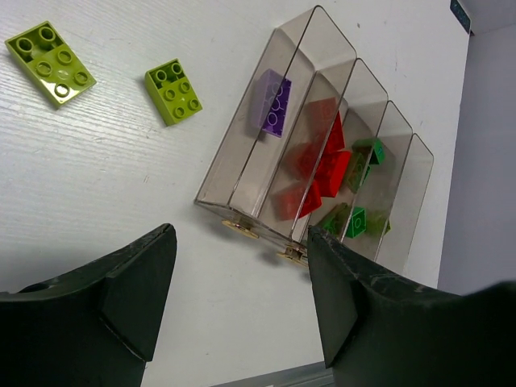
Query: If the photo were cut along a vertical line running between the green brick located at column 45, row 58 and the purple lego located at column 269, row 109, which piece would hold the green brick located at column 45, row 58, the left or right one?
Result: Left.
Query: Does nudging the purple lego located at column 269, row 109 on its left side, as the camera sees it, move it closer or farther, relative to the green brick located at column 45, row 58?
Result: Farther.
